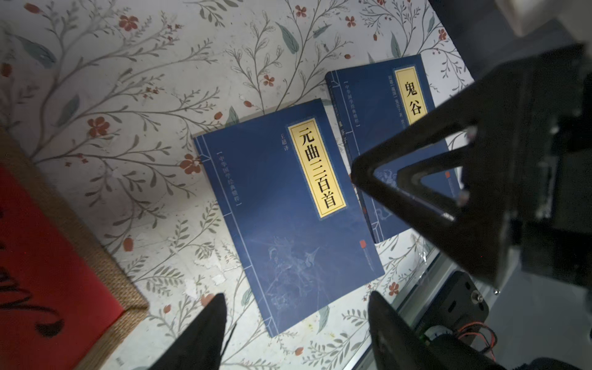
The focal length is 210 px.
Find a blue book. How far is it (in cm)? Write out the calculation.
Location: (274, 166)
Edge pixels: (256, 117), (326, 305)
Apparent size = √((326 − 256)² + (305 − 117)²) = 201 px
Actual size ≈ 18.4 cm
Distance = focal length × actual size ÷ apparent size = 210 × 18.4 ÷ 201 = 19.2 cm
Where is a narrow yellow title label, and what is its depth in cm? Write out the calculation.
Location: (305, 134)
Edge pixels: (300, 122), (333, 211)
Apparent size = √((333 − 300)² + (211 − 122)²) = 95 px
Actual size ≈ 9.2 cm
Distance = focal length × actual size ÷ apparent size = 210 × 9.2 ÷ 95 = 20.3 cm
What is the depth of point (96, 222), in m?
0.17
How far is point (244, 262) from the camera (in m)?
0.19
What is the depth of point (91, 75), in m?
0.17
